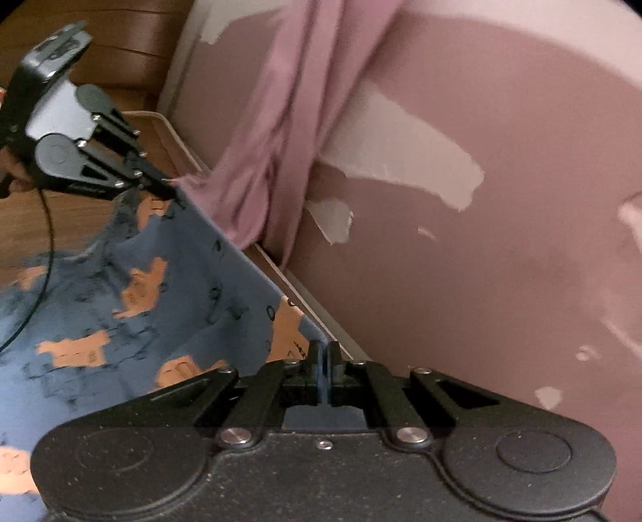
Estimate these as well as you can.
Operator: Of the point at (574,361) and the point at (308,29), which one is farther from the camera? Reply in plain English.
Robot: The point at (308,29).
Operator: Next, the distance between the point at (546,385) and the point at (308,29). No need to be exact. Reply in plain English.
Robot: I'd say 51cm.
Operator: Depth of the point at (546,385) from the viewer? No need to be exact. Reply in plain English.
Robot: Somewhere near 23cm.
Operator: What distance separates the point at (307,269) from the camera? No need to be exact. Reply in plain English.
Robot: Somewhere near 46cm.
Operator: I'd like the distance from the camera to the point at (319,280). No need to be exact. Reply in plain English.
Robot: The camera is 44cm from the point at (319,280).
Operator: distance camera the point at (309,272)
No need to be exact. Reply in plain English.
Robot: The camera is 46cm from the point at (309,272).
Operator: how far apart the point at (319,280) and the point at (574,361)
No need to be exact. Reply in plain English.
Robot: 35cm or so.
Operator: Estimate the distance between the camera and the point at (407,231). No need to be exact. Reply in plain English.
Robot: Roughly 34cm.
